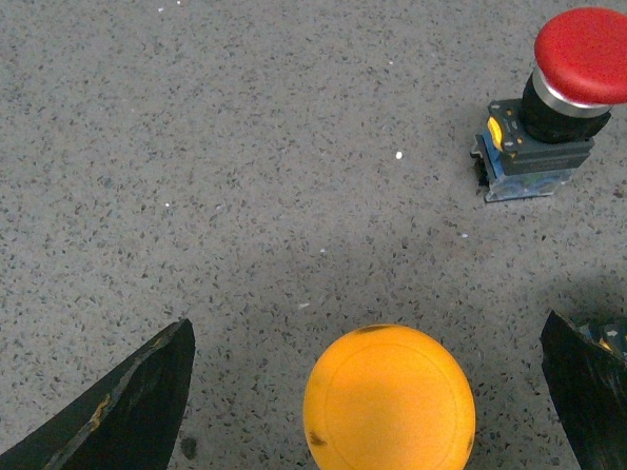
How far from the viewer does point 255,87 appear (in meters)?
0.230

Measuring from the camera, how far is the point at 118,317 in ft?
0.585

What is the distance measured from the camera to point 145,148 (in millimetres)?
215

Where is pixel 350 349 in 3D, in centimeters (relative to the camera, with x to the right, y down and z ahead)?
(0.8, 2.6, 9.3)

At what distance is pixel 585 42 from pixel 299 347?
0.148 m

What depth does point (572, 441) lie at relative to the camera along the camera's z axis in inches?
3.41

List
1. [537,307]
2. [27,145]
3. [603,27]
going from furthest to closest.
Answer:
[27,145] → [537,307] → [603,27]

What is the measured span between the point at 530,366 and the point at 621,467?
9.5 cm

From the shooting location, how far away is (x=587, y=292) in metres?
0.174

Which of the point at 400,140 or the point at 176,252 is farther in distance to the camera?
the point at 400,140

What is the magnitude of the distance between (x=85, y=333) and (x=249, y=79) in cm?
15.1

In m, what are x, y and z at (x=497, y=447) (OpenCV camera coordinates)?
(0.068, 0.079, 0.152)

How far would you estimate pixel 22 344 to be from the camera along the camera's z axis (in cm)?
17.5

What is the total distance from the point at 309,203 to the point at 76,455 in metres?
0.148

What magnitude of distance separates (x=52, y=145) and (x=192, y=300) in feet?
0.387

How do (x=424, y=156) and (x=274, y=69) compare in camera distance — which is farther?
(x=274, y=69)

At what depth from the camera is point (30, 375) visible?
0.170m

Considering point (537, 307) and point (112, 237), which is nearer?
point (537, 307)

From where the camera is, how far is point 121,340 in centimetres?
17.4

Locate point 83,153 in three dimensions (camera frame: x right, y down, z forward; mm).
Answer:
(-117, -42, 216)

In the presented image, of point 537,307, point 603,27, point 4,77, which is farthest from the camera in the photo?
point 4,77

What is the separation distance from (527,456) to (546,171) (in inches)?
4.42

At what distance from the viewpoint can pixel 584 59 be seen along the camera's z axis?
0.436 ft
